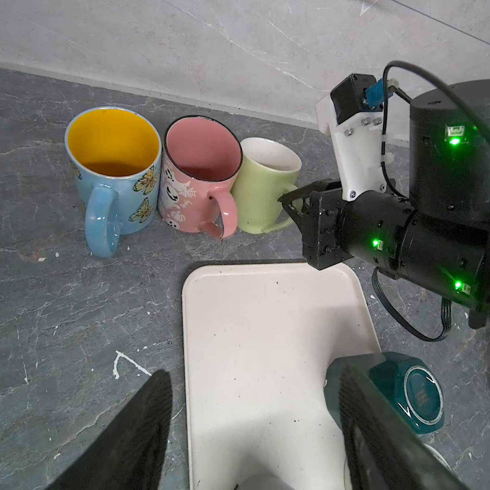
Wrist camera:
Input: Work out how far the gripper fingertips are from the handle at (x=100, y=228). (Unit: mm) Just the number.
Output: 220
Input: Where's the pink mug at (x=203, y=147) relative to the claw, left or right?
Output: left
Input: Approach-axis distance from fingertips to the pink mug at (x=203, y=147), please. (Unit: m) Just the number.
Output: 0.291
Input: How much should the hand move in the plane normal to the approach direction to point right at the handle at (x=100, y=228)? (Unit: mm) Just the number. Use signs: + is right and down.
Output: -142, 27
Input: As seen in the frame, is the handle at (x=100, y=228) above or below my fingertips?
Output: above
